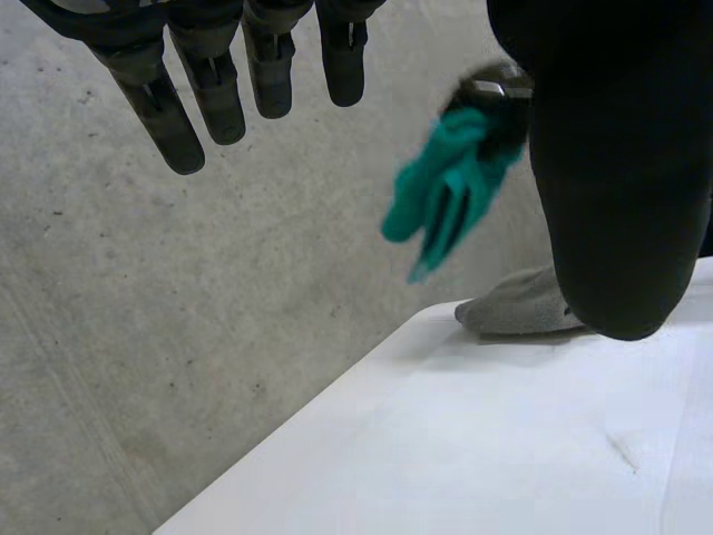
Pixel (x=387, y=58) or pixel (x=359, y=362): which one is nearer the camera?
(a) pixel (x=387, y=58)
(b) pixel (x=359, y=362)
(b)
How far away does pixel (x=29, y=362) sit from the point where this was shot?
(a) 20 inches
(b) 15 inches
(a)
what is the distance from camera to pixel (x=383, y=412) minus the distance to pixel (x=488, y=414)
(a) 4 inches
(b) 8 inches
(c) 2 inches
(a)
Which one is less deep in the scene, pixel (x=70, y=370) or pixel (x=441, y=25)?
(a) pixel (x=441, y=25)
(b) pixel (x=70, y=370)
(b)
